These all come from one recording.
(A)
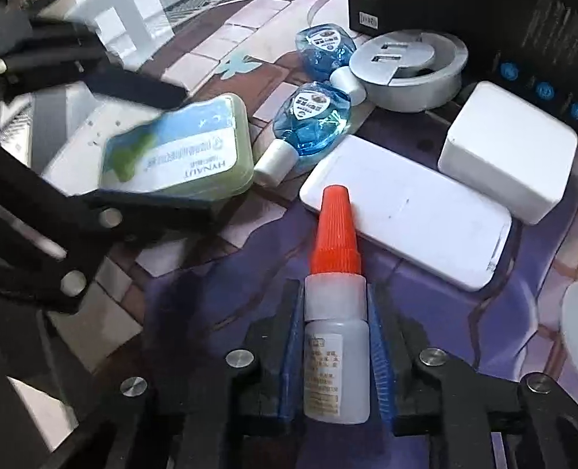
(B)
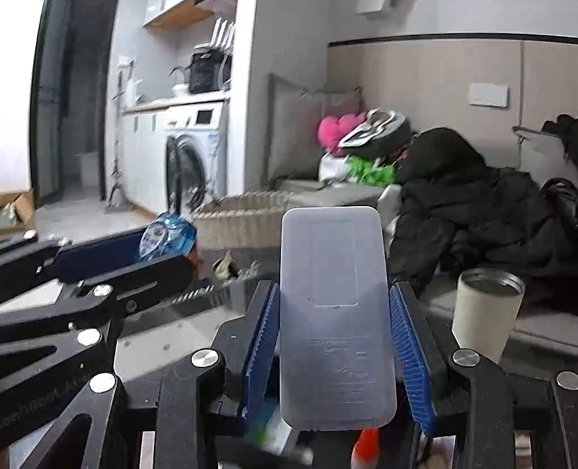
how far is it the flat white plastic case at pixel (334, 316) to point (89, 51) 136.6 in
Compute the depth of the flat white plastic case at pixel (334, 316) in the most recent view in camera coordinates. 4.6 in
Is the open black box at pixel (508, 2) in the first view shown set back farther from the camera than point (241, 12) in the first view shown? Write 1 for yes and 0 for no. 0
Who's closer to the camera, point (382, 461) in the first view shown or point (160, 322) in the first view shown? point (382, 461) in the first view shown
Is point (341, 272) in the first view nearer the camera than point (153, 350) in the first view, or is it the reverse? point (341, 272) in the first view
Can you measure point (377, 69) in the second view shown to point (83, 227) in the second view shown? 87.5 in
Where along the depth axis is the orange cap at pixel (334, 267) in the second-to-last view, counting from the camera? 4.5 in
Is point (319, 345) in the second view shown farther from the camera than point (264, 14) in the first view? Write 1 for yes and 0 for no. 0
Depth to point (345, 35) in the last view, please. 64.3 in
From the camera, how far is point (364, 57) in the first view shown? 5.9 in
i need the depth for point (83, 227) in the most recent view 90.0 in
